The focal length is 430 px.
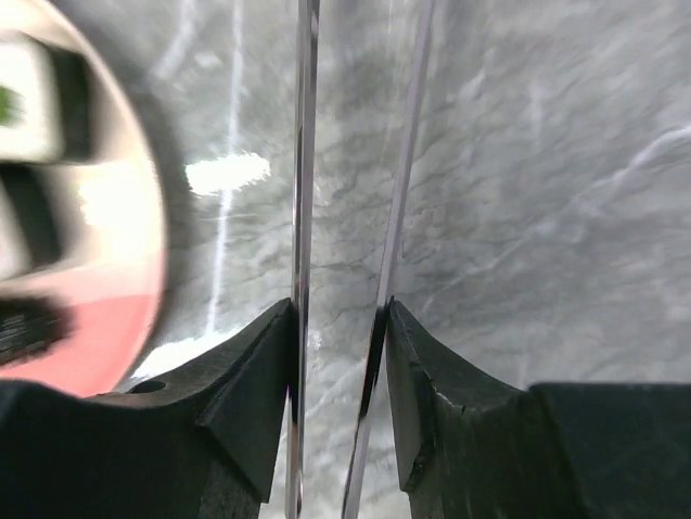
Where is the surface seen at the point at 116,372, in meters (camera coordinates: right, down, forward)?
(-0.096, 0.048, 0.180)

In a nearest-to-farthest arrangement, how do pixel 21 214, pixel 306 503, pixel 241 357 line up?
1. pixel 241 357
2. pixel 21 214
3. pixel 306 503

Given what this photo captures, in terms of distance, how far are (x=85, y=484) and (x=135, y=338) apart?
0.484ft

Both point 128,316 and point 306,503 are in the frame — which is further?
point 306,503

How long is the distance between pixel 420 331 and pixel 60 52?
0.152m

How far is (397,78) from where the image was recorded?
0.170 metres

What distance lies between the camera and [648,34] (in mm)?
165

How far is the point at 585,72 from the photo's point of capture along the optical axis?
16.8 centimetres

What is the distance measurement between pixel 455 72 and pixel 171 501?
0.552 ft

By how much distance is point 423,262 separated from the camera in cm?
18.3

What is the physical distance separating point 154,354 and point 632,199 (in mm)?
219

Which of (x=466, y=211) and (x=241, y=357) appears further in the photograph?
(x=466, y=211)

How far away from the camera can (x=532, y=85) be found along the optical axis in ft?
0.555

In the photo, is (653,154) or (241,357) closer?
(241,357)

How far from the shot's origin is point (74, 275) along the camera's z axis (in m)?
0.178

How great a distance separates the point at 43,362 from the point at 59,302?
0.029 meters

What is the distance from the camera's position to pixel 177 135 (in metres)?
0.175

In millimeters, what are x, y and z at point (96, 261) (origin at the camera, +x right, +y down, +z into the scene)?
(-103, 1, 177)

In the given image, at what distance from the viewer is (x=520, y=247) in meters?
0.181

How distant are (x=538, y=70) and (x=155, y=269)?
17.3 centimetres

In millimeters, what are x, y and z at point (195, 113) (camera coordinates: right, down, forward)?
(-61, -59, 174)

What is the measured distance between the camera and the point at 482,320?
0.188m

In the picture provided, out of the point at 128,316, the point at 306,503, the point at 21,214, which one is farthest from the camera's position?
the point at 306,503
